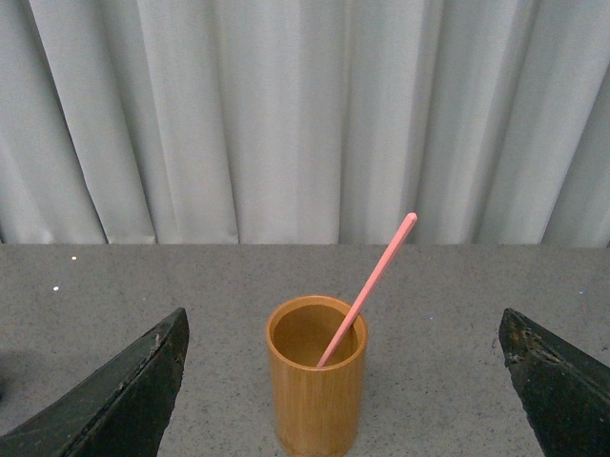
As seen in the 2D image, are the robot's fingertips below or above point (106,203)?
In the 2D image, the robot's fingertips are below point (106,203).
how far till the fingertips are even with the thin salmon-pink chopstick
Close to 166 millimetres.
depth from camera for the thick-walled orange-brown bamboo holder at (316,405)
Roughly 287 millimetres from the viewpoint.
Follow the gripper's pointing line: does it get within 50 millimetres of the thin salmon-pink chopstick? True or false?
False
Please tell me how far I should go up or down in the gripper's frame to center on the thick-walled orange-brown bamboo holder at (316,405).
It's 187 millimetres down.
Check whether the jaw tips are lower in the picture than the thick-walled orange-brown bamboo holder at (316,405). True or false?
False.
